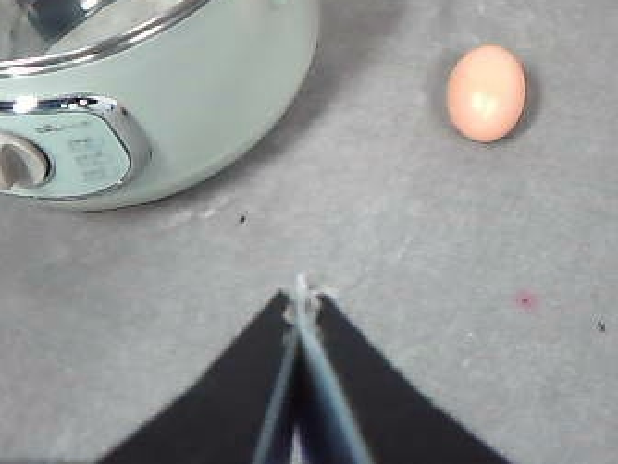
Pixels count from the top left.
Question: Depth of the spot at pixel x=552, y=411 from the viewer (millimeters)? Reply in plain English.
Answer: The estimated depth of the spot at pixel x=552, y=411 from the camera is 392 millimeters.

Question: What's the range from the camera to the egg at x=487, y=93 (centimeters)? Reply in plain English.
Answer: Relative to the camera, the egg at x=487, y=93 sits at a depth of 44.3 centimeters.

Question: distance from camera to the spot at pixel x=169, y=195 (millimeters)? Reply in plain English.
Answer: The spot at pixel x=169, y=195 has a depth from the camera of 461 millimeters.

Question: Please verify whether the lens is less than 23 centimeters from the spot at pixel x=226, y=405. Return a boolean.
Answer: true

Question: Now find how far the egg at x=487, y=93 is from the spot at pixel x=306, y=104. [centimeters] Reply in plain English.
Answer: The actual distance between the spot at pixel x=306, y=104 and the egg at x=487, y=93 is close to 11.3 centimeters.

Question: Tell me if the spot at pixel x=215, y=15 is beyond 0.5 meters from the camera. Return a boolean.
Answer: false

